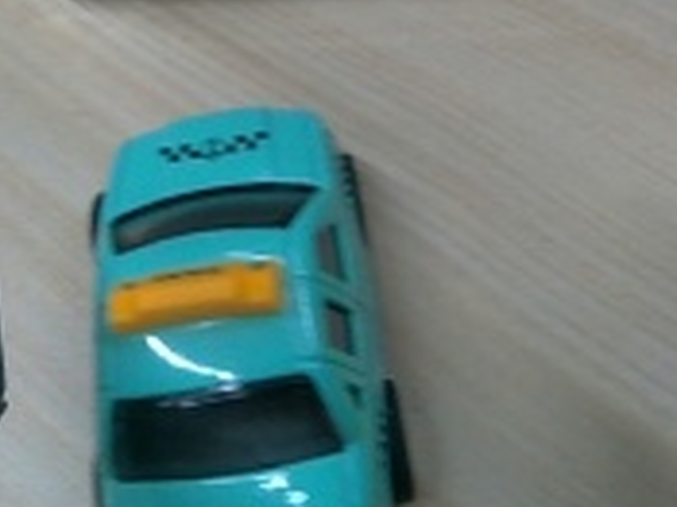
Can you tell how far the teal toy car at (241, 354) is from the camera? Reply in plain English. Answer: I'd say 4.0 inches.
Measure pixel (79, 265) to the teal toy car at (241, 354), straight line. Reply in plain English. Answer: 2.1 inches
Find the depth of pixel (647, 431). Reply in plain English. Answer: Depth: 4.8 inches.
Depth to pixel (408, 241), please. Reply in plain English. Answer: 5.4 inches, roughly.
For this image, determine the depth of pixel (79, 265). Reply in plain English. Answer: Its depth is about 5.6 inches.
